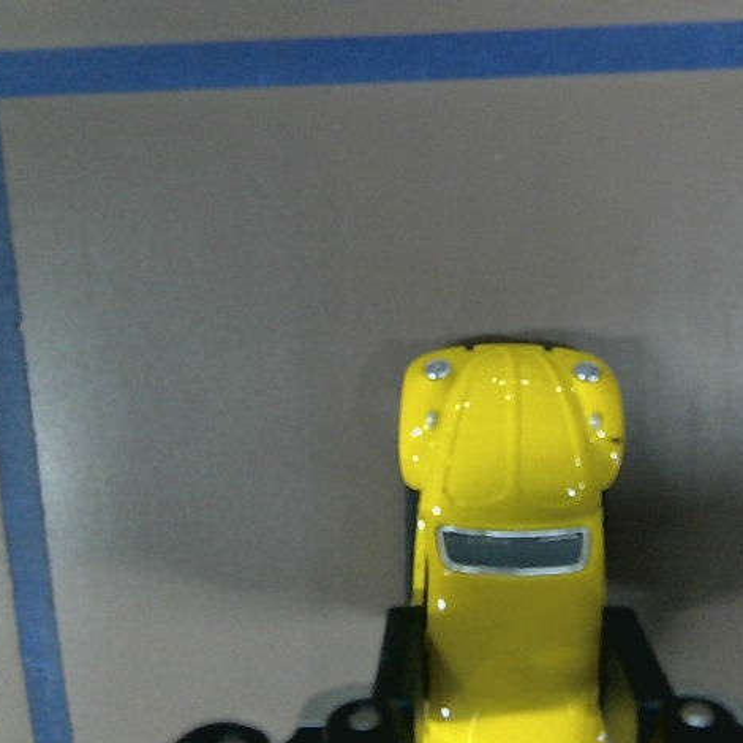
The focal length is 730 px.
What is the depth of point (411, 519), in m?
0.179
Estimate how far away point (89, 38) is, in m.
0.163
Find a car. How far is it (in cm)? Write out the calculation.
Location: (511, 433)
Edges: (413, 550), (603, 550)
Size in the image = 603 - 413 = 190 px
Real size ≈ 3.9 cm
Depth = focal length * real size / size in the image = 730 * 3.9 / 190 = 15.0 cm
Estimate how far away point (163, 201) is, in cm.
16.8
